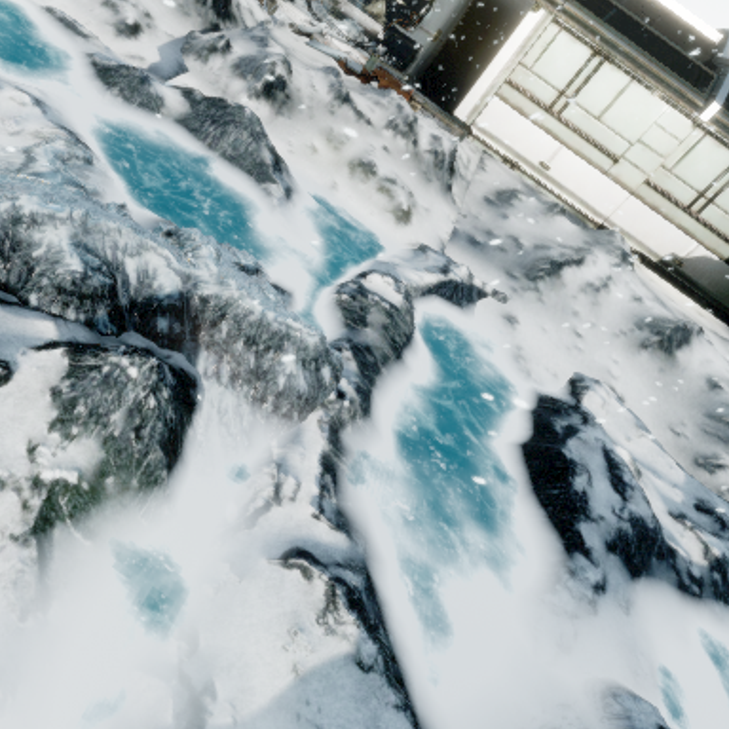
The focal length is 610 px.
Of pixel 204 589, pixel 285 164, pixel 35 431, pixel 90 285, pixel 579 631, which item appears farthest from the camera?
pixel 285 164

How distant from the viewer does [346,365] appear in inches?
223

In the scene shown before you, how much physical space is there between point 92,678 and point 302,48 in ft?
36.3

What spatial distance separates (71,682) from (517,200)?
10.6m

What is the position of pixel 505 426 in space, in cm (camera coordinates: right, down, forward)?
(158, 63, 732)

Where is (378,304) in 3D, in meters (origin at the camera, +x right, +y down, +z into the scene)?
(0.14, -0.70, 6.71)

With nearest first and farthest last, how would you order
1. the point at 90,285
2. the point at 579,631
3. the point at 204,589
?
the point at 204,589
the point at 90,285
the point at 579,631

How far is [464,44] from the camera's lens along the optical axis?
40.2 ft

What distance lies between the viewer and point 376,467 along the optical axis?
5454 millimetres

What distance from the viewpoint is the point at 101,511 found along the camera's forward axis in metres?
3.46

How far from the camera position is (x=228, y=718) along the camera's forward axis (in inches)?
129

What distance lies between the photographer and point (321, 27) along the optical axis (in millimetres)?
11389

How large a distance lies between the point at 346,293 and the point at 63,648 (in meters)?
4.33

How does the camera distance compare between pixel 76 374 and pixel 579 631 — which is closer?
pixel 76 374

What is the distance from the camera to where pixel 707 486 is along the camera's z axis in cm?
913

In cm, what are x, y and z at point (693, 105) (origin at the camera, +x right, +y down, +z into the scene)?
(674, -540, 1244)

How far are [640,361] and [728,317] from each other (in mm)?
5573

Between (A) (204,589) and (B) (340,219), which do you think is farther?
(B) (340,219)

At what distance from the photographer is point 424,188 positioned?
1009 centimetres

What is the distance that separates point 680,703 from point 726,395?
19.6 ft

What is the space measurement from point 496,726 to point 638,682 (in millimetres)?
1745

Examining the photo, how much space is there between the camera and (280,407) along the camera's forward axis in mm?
4848

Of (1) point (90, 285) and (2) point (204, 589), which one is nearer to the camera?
(2) point (204, 589)
